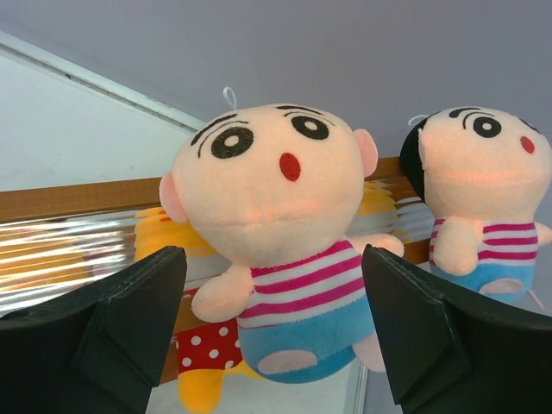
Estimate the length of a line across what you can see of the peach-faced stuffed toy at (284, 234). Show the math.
Real size ~ 15.4 cm
Endpoints: (251, 109), (323, 377)
Size in the image = sqrt((323 - 251)**2 + (377 - 109)**2) = 278 px
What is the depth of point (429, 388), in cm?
8.5
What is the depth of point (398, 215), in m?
0.32
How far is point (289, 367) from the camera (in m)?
0.18
